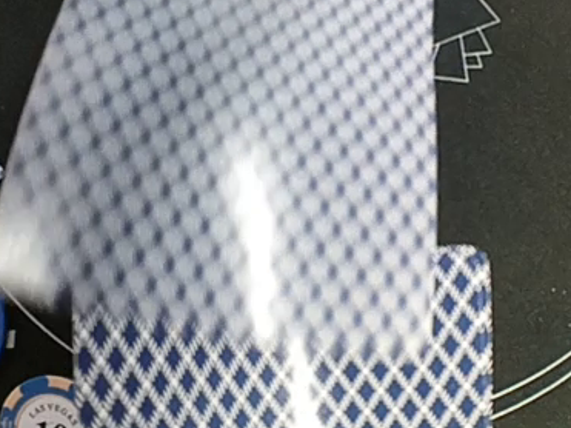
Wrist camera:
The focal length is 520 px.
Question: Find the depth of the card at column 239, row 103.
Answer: roughly 7.1 cm

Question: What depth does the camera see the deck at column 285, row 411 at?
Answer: roughly 6.8 cm

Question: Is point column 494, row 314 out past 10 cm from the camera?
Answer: yes

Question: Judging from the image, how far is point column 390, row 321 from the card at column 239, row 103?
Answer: roughly 3.7 cm

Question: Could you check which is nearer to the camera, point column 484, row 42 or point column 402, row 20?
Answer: point column 402, row 20

